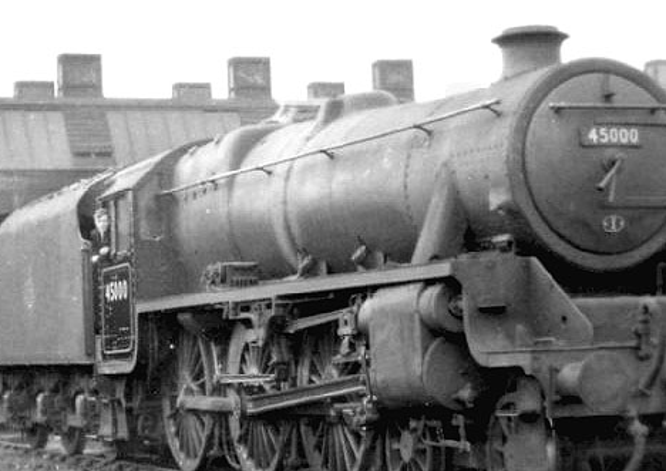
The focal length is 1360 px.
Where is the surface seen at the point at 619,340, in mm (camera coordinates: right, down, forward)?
(1878, 690, 8842)

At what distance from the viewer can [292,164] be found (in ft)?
38.3

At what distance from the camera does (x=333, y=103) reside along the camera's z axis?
476 inches

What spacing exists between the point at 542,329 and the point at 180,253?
605cm

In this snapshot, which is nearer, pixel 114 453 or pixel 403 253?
pixel 403 253

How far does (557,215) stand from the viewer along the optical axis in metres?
8.88

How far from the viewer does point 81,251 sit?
15.1 m

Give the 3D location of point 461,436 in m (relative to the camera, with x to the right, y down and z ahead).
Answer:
(0.86, 1.34, 9.07)

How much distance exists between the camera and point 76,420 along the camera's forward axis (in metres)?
15.8

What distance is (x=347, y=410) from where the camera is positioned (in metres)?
10.1

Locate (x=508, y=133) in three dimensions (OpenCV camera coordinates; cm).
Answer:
(115, -67, 886)

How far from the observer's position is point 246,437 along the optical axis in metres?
12.6

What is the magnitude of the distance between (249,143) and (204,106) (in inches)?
687

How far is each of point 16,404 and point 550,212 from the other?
11.0 m

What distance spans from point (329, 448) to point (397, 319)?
2.62 meters

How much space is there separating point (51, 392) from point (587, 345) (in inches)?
402

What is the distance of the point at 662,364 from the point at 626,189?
4.71 ft

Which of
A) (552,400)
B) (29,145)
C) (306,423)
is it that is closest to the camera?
(552,400)

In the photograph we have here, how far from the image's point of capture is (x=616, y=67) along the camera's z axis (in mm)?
9259

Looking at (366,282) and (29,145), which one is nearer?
(366,282)

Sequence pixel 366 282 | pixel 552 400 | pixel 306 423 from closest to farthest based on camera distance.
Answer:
1. pixel 552 400
2. pixel 366 282
3. pixel 306 423

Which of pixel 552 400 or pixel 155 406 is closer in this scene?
pixel 552 400

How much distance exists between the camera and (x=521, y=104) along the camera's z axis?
8.86 m
